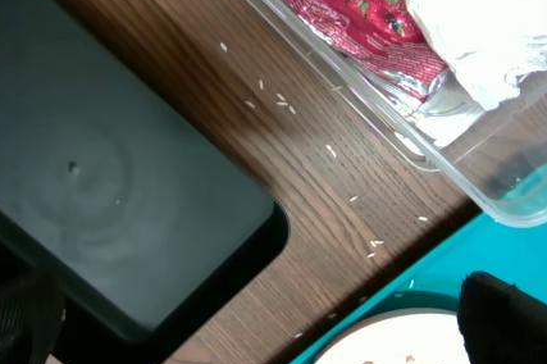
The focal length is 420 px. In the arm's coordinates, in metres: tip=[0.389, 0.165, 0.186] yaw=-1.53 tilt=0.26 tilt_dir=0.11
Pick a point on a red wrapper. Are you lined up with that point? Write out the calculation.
Red wrapper: pixel (350, 13)
Going straight down, the gripper lands at: (266, 135)
Error right in the picture ≈ 0.047 m
Error up in the picture ≈ 0.077 m
Picture right, in the arm's axes = (cos(yaw), sin(yaw)) = (cos(-1.53), sin(-1.53)) = (0.041, -0.999)
Picture up, in the arm's axes = (-sin(yaw), cos(yaw)) = (0.999, 0.041)
Move = error right × picture right + error up × picture up = 0.047 × (0.041, -0.999) + 0.077 × (0.999, 0.041) = (0.079, -0.044) m
Target = tip + move = (0.389, 0.165) + (0.079, -0.044) = (0.468, 0.121) m
Length of the move = √(0.079² + (-0.044)²) = 0.090 m
Lined up (within 0.02 m)? 0.090 ≥ 0.02, so no
